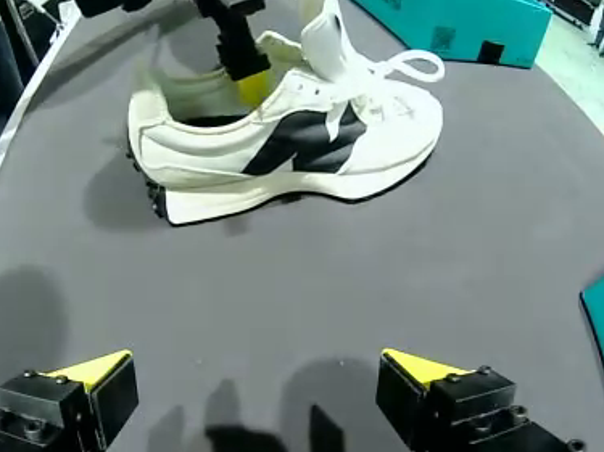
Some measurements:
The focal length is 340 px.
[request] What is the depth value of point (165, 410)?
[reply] around 19.2 cm
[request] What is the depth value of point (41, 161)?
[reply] around 31.5 cm
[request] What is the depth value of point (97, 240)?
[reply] around 26.2 cm
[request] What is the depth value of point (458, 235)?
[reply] around 28.8 cm
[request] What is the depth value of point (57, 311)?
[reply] around 22.2 cm
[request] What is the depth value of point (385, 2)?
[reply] around 49.8 cm
